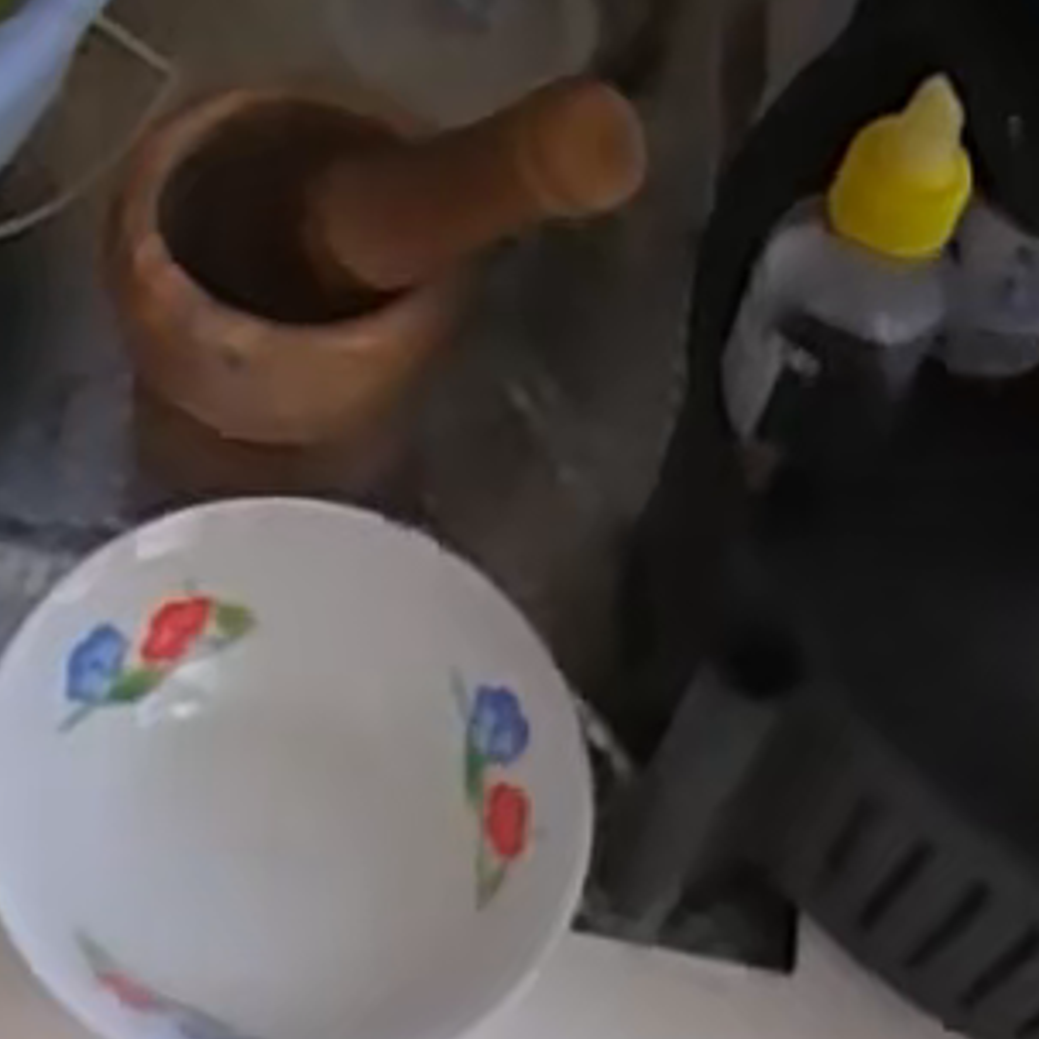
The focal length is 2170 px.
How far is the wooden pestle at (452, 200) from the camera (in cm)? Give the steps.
Endpoints: (304, 245), (646, 134)
True span ≈ 9.1 cm
Apparent span = √((646 − 304)² + (245 − 134)²) = 360 px
Depth = focal length × true span / apparent span = 2170 × 9.1 / 360 = 54.9 cm
